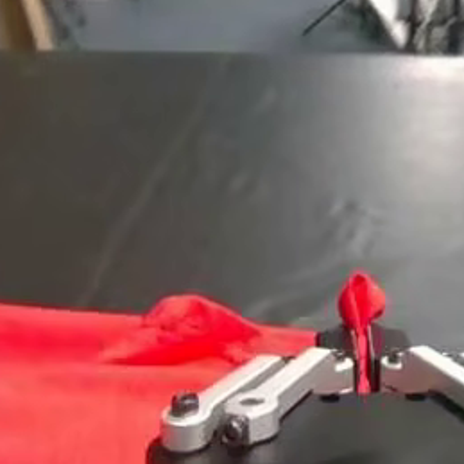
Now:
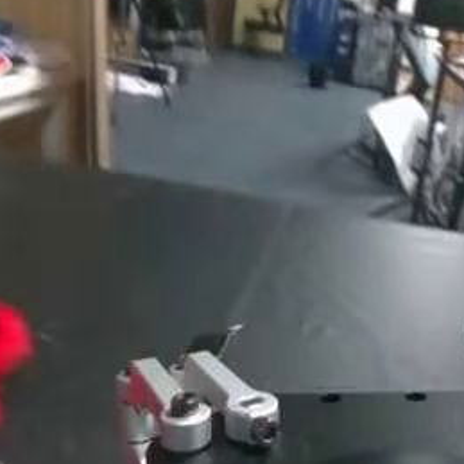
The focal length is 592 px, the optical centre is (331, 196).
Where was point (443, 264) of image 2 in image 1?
[410, 91]
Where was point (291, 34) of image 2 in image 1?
out of view
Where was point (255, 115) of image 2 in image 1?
out of view
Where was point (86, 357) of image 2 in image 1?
out of view
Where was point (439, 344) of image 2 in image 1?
[403, 181]
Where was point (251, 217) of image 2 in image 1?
[180, 75]
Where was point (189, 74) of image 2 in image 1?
out of view
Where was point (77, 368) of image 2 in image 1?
out of view
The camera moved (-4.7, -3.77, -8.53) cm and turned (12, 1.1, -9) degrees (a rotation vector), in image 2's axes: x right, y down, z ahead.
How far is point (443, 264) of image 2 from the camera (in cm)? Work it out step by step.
In image 1: (410, 91)
Lens distortion: small
With the camera's turn undone = (410, 91) rotated by (-12, -1.1, 9) degrees = (403, 228)
Disparity in x = 403 − 443 = -40 px
Pixels from centre = 403 − 331 = 72 px
Depth = (focal length × move right − pixels from centre × move ahead) ÷ disparity = (592 × (-4.7) − 72 × (-8.53)) ÷ (-40) = (-2782.4 − (-614.16)) ÷ (-40) = -2168.24 ÷ (-40) = 54.2 cm
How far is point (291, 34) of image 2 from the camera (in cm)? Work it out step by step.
In image 1: out of view, so can't triangulate
Depth by eye ≈ 708.4 cm
